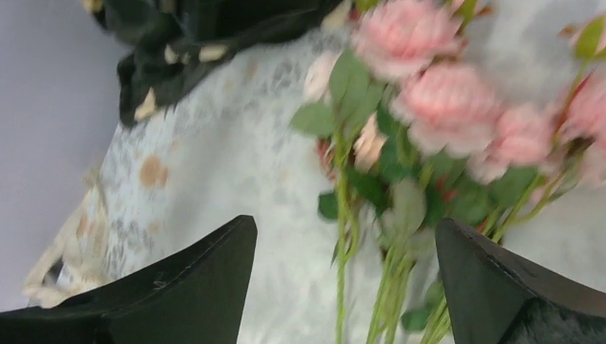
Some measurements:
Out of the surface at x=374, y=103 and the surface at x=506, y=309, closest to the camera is the surface at x=506, y=309.
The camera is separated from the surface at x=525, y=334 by 7.1 centimetres.
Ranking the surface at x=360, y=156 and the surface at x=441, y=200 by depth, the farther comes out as the surface at x=360, y=156.
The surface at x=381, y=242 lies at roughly 33.5 centimetres from the camera.
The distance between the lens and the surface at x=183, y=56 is 52.6 centimetres.
